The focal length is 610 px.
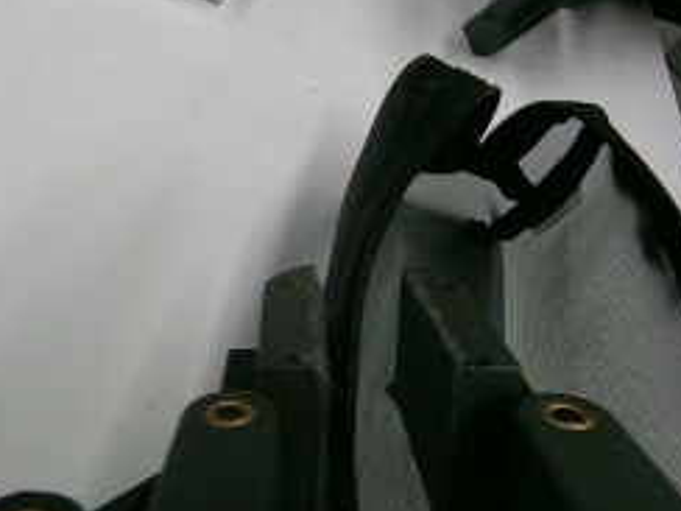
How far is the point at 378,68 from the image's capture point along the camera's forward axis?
271 millimetres

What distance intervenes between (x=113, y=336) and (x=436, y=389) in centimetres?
11.7

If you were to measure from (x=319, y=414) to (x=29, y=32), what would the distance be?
21.8 cm

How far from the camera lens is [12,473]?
14.5 cm

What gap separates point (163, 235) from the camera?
0.637 feet

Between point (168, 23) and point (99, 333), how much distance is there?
0.471ft

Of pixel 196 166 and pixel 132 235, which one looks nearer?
pixel 132 235

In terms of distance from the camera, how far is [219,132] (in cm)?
22.5

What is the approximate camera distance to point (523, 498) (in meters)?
0.068

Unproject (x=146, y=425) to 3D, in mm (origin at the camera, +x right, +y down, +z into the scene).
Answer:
(-53, 46, 160)

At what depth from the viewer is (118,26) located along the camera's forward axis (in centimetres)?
24.3

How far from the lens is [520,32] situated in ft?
0.935

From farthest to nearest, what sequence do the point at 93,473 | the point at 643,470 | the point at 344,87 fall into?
the point at 344,87 → the point at 93,473 → the point at 643,470

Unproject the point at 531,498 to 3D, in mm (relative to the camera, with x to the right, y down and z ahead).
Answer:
(21, 26, 66)

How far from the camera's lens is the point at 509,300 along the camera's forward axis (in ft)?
0.708

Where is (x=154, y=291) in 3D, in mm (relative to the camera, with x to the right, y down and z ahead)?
(-57, 11, 183)

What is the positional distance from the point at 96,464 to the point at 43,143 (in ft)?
0.366

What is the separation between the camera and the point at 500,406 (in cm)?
7.7

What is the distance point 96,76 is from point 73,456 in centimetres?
14.2

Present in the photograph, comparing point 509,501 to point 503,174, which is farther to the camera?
point 503,174

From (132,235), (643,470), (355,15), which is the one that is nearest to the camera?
(643,470)

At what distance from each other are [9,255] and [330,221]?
0.342ft

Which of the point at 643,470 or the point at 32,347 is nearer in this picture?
the point at 643,470
